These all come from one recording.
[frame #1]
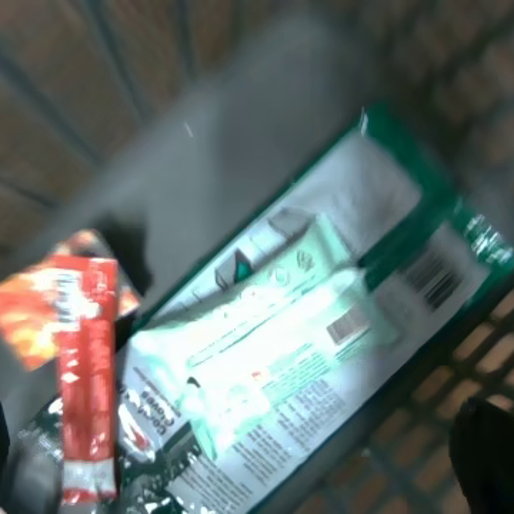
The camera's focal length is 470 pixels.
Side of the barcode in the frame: right.
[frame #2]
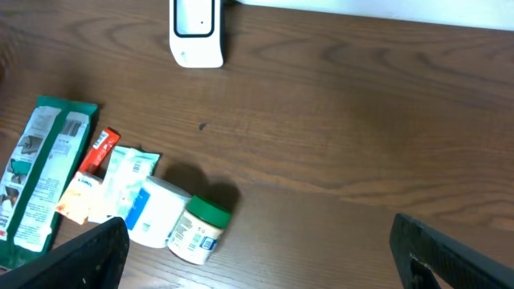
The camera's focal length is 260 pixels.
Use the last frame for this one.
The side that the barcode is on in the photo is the left.
